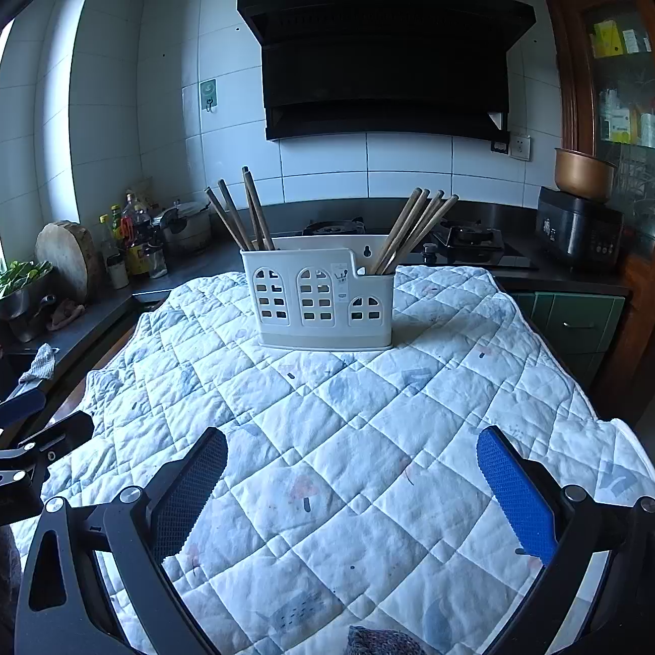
Image-space vertical direction needed to move the white quilted cloth at x=351, y=506 onto the rice cooker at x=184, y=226: up or down? Return JSON. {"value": "up"}
Judging by the image, which way, down or up, should the white quilted cloth at x=351, y=506 go to reach the white plastic utensil holder at x=313, y=297? Return JSON. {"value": "up"}
Is the white plastic utensil holder at x=313, y=297 narrow enough to fit between gripper fingers opened all the way to 11cm? Return JSON. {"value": false}
Given that the rice cooker won't move, must the white quilted cloth at x=351, y=506 go left or right to reach it? Return JSON. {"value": "left"}
which direction does the white plastic utensil holder at x=313, y=297 need to be dragged to reach the rice cooker, right or left? Return JSON. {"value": "left"}
Answer farther or closer: relative to the camera, which way must the rice cooker move to reach the white quilted cloth at x=351, y=506? Return JSON. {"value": "closer"}
Does moving the white plastic utensil holder at x=313, y=297 to where the white quilted cloth at x=351, y=506 is mean moving it farther from the camera or closer to the camera? Return JSON. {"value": "closer"}
